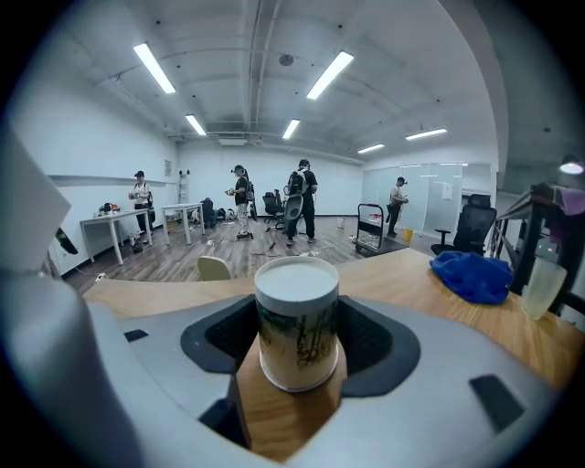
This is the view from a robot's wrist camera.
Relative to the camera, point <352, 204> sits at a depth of 6.6 m.
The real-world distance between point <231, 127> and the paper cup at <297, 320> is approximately 5.4 m.
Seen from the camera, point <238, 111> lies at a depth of 3.1 m.
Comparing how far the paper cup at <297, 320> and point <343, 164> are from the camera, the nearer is the paper cup at <297, 320>.
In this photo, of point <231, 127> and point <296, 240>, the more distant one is point <231, 127>.
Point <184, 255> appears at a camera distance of 1.9 m.
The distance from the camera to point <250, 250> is 2.3 m.
